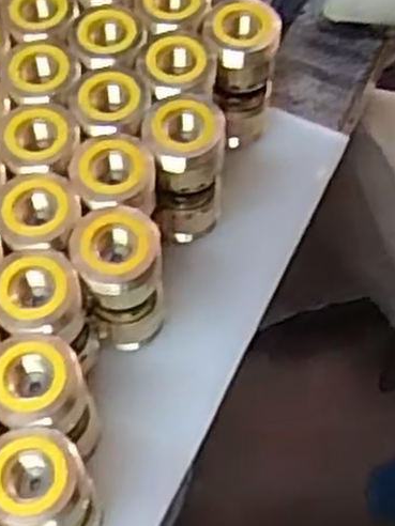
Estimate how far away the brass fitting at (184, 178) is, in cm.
46.1
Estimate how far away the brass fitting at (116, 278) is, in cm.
42.4
